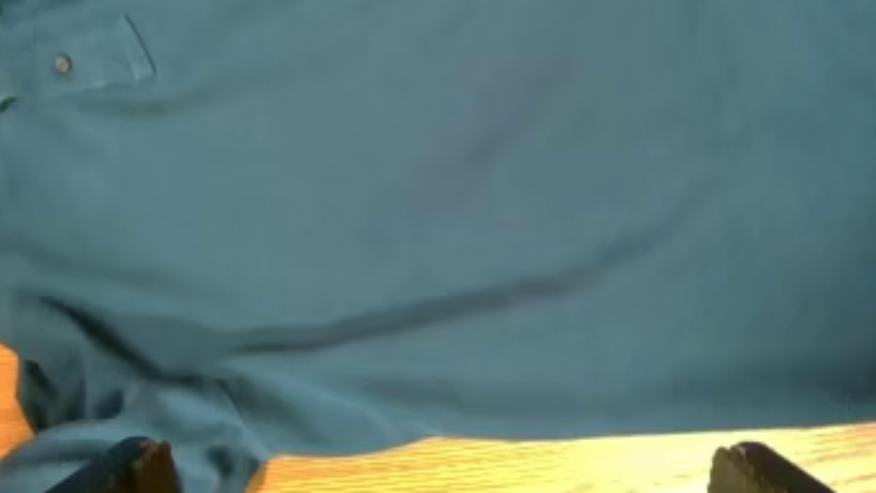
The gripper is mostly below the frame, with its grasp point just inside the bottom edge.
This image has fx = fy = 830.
Prompt: Is the cloth @ (535, 83) beyond where the jaws end up after a 400 mm advance along their pointing direction? Write 1 for yes and 0 for no.
Response: 0

Prompt: Hey, is the hand aimed at the cloth @ (535, 83) to within about 20 mm? Write 1 for yes and 0 for no.
Response: 0

